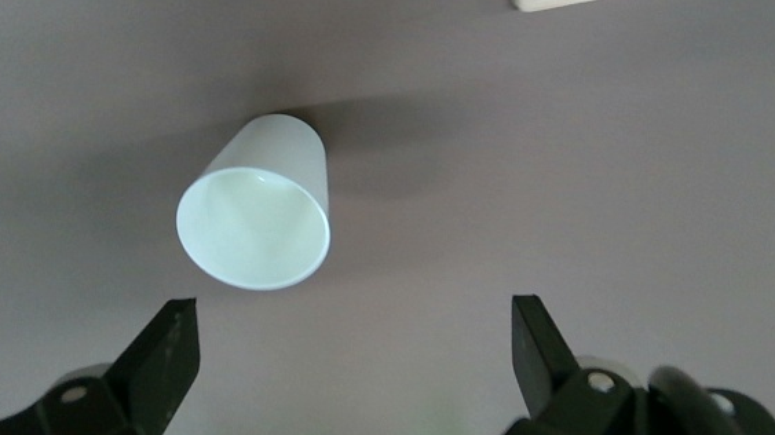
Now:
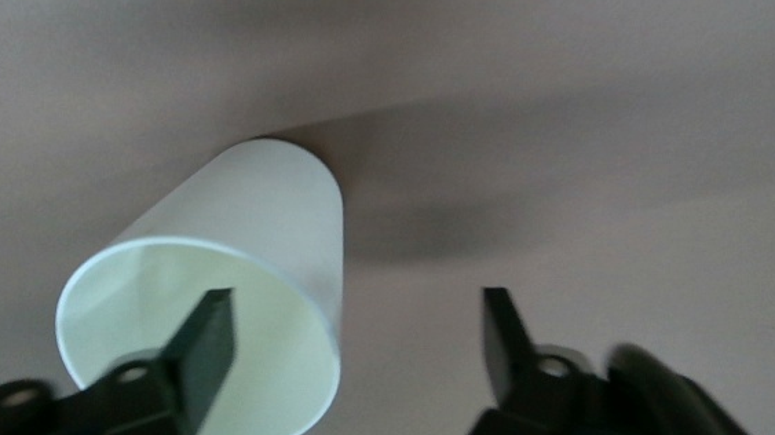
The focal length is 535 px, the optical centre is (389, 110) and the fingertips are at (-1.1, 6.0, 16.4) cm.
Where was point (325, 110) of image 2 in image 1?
[317, 97]
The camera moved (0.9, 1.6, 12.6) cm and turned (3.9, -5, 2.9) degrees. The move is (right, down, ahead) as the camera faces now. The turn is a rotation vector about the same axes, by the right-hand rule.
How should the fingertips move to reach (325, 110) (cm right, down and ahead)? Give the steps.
Same point in image 1: (317, 97)
Lens distortion: small
With the camera's turn undone = (317, 97) rotated by (-3.9, 5, -2.9) degrees = (364, 136)
Disparity in x = 364 - 325 = 39 px
Pixels from centre = 364 - 389 = -25 px
Depth = (focal length * move right - pixels from centre * move ahead) / disparity = (535 * 0.9 - (-25) * 12.6) / 39 = (481.5 - (-315)) / 39 = 796.5 / 39 = 20.4 cm
Right of the camera = (x - centre x) * depth / focal length = (325 - 389) * 20.4 / 535 = -2.4 cm
Down from the camera = (y - centre y) * depth / focal length = (110 - 110) * 20.4 / 535 = 0.0 cm
From the fingertips = (right, down, depth) - fingertips = (-2.4, 0.0, 20.4) - (-1.1, 6.0, 16.4) = (-1.3, -6.0, 4.0) cm
Is that point where the fingertips would close? no
